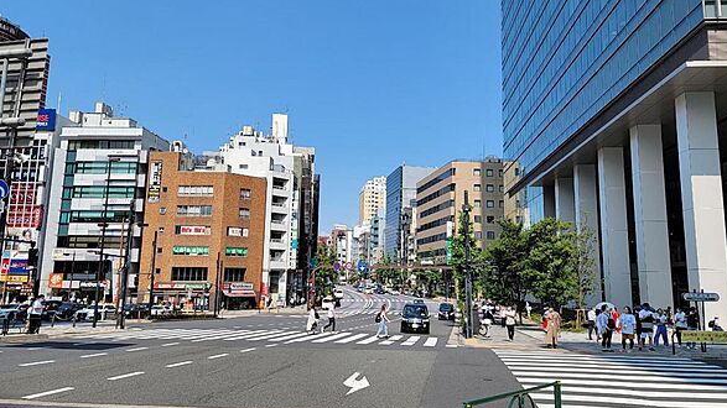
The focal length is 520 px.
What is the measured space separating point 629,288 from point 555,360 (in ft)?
79.4

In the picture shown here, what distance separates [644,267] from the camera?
3239 centimetres

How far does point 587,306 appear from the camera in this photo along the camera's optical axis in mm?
44507

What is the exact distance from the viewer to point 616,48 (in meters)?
34.3

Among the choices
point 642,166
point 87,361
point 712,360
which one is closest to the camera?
point 87,361

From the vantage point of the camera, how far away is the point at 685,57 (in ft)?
87.0

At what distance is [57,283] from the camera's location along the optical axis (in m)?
63.3

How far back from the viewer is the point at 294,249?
231 ft

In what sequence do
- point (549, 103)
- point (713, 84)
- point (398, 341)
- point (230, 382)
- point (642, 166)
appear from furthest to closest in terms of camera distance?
point (549, 103)
point (642, 166)
point (713, 84)
point (398, 341)
point (230, 382)

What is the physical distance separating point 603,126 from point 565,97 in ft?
28.5

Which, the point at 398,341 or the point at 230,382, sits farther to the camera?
the point at 398,341

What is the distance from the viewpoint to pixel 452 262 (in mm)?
51793

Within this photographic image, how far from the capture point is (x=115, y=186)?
217 ft

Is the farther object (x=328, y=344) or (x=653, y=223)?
(x=653, y=223)

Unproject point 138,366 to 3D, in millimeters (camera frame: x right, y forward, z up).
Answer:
(-5773, 13269, -4172)

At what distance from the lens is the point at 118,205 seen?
65.8 m

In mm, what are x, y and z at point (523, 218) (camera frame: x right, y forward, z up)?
(18965, 61751, -1697)

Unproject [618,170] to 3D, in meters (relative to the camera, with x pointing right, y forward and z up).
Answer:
(19.21, 39.20, 2.56)

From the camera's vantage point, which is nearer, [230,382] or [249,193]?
[230,382]

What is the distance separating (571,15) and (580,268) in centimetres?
2126

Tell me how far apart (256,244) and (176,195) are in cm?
1185

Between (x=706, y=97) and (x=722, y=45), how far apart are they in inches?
151

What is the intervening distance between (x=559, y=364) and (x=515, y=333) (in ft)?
47.7
